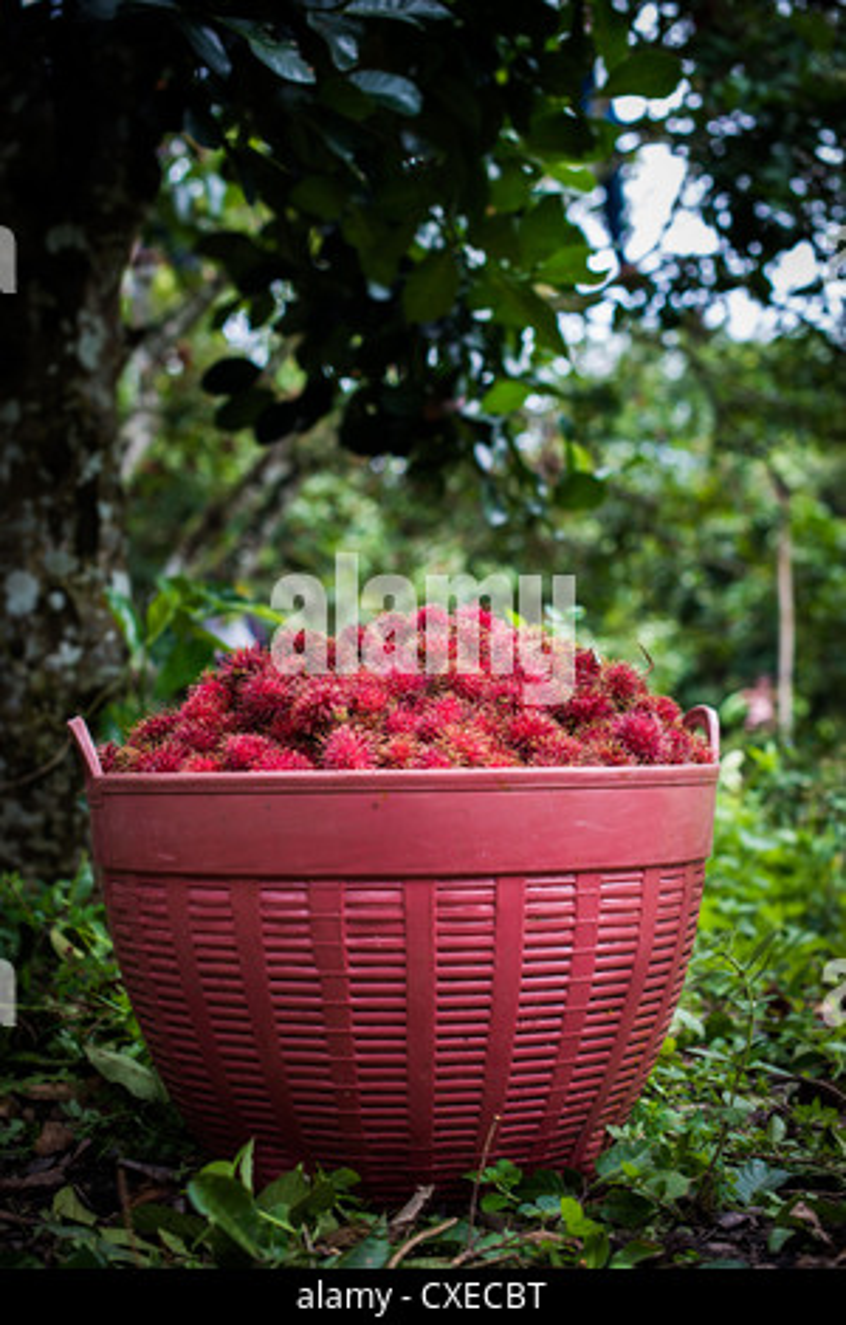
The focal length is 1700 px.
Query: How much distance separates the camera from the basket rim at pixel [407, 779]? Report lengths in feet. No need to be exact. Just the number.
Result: 4
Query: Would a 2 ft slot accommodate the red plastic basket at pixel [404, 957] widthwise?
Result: Yep.
